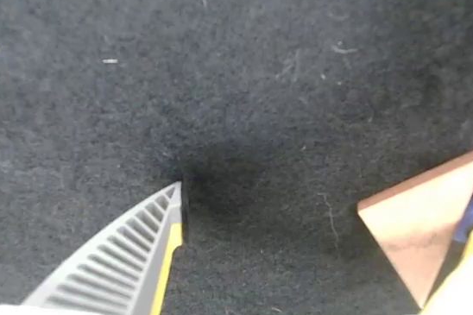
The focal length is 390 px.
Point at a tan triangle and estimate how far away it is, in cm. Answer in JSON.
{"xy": [424, 222], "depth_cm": 11.6}
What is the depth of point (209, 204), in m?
0.120
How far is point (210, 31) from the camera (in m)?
0.091
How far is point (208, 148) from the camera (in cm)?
10.8
